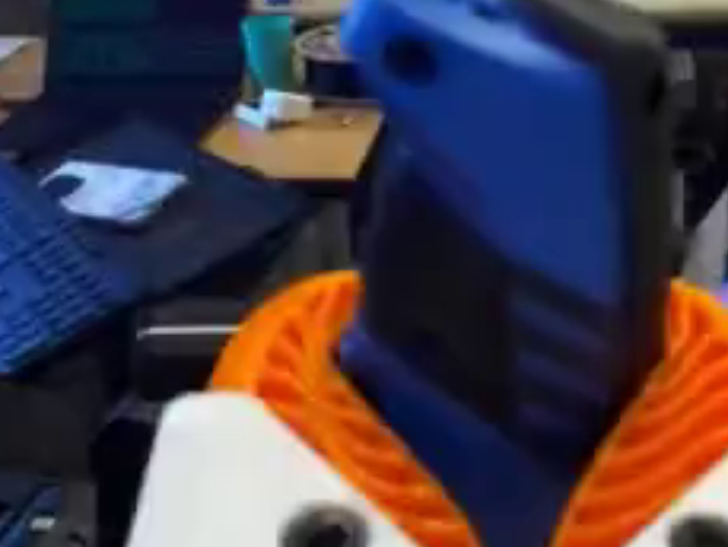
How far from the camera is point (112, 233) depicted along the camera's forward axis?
3.442 feet

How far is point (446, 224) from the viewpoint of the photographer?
0.535 ft

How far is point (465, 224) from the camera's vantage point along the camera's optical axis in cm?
16.2

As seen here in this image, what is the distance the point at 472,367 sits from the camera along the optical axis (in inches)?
6.58

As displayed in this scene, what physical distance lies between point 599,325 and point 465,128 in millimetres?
33

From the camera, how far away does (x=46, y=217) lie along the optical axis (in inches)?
41.74

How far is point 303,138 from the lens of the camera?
5.109 ft

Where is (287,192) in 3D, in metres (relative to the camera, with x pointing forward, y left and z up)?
(1.115, 0.071, 0.078)

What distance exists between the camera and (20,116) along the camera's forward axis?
166.6 cm

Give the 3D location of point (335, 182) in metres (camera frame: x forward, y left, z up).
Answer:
(1.422, 0.033, 0.111)

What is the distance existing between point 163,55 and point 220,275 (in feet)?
2.74

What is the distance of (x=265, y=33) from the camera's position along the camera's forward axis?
1729 mm

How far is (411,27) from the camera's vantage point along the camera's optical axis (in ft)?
0.51

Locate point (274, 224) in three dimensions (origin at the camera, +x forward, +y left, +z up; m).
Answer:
(1.051, 0.078, 0.045)
